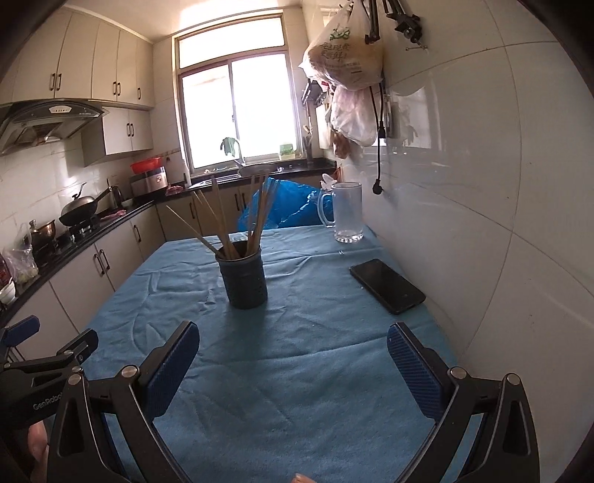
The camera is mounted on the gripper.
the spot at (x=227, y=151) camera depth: 174.8 centimeters
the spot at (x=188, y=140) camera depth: 193.1 centimeters
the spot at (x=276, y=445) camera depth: 17.8 centimeters
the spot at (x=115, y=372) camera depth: 25.0 centimeters
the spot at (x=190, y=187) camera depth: 164.1 centimeters
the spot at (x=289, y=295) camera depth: 42.2 centimeters
